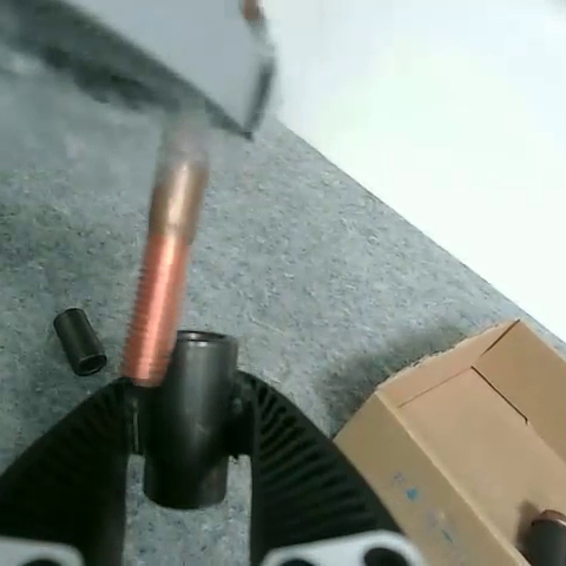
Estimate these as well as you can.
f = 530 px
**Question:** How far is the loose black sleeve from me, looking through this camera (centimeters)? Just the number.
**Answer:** 27.8

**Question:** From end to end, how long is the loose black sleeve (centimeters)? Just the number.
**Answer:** 3.8

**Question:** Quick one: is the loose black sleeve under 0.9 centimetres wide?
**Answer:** No.

